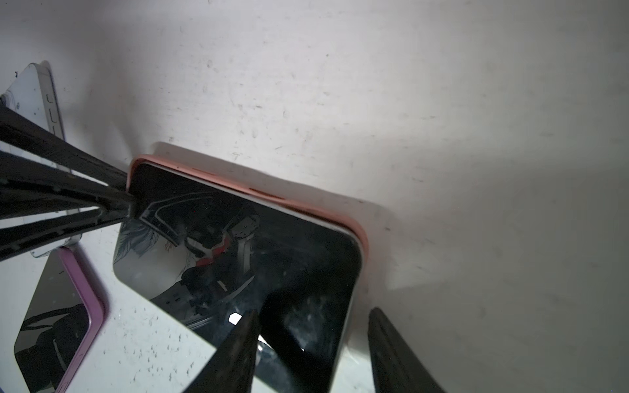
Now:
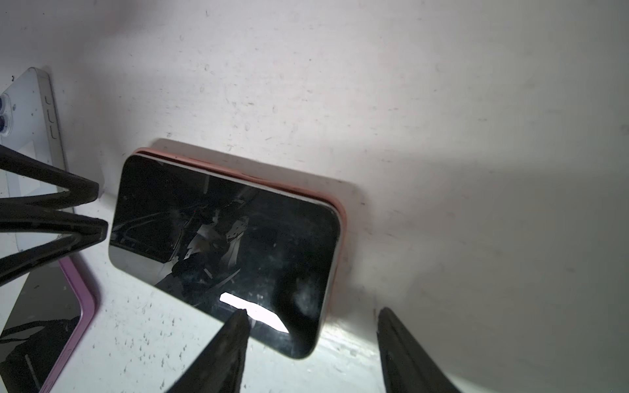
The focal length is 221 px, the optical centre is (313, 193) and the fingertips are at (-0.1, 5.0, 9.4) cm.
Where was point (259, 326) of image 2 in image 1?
[264, 364]
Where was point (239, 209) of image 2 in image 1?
[247, 227]
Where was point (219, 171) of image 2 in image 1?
[223, 185]
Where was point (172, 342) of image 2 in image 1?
[179, 357]
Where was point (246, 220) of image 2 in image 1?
[255, 242]
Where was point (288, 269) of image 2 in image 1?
[299, 302]
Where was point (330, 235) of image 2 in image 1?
[349, 267]
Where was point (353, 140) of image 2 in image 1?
[378, 154]
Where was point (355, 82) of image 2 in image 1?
[381, 82]
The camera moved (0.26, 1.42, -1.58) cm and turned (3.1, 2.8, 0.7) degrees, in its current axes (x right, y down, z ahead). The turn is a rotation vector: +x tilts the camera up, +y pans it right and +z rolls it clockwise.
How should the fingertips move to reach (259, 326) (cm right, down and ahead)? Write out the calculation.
Match in image 1: (264, 364)
Lens distortion: small
Without the rotation = (264, 364) rotated by (-3.1, -2.8, -0.7) degrees = (252, 387)
Shift in y = 387 - 326 = 61 px
Pixels from centre = 387 - 193 = 194 px
Depth = (focal length * move down - pixels from centre * move ahead) / shift = (221 * 1.42 - 194 * (-1.58)) / 61 = (313.82 - (-306.52)) / 61 = 620.34 / 61 = 10.2 cm
Right of the camera ≈ -2.5 cm
Down from the camera ≈ 5.7 cm
Offset = (right, down, depth) - fingertips = (-2.5, 5.7, 10.2) - (-0.1, 5.0, 9.4) = (-2.4, 0.7, 0.8) cm
Would the fingertips close on that exact spot? maybe
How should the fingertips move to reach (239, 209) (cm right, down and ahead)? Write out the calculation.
Match in image 1: (247, 227)
Lens distortion: small
Without the rotation = (247, 227) rotated by (-3.1, -2.8, -0.7) degrees = (235, 241)
Shift in y = 241 - 209 = 32 px
Pixels from centre = 241 - 193 = 48 px
Depth = (focal length * move down - pixels from centre * move ahead) / shift = (221 * 1.42 - 48 * (-1.58)) / 32 = (313.82 - (-75.84)) / 32 = 389.66 / 32 = 12.2 cm
Right of the camera = (x - centre x) * depth / focal length = (239 - 313) * 12.2 / 221 = -4.1 cm
Down from the camera = (y - centre y) * depth / focal length = (209 - 193) * 12.2 / 221 = 0.9 cm
Offset = (right, down, depth) - fingertips = (-4.1, 0.9, 12.2) - (-0.1, 5.0, 9.4) = (-4.0, -4.1, 2.8) cm
Would the fingertips close on that exact spot? no
